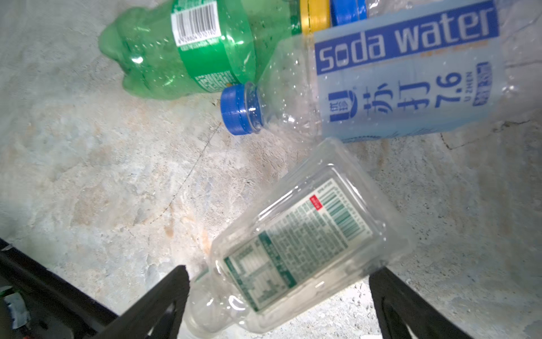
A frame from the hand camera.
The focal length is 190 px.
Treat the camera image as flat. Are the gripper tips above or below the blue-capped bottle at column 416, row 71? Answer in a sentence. In the camera image, the gripper tips are below the blue-capped bottle at column 416, row 71.
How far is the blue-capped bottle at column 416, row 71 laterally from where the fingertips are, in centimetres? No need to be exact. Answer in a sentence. To line the gripper up with the blue-capped bottle at column 416, row 71, it needs to move 6 centimetres to the right.
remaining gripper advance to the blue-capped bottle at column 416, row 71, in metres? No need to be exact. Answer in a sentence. The fingertips would draw even with the blue-capped bottle at column 416, row 71 after a forward move of 0.03 metres.
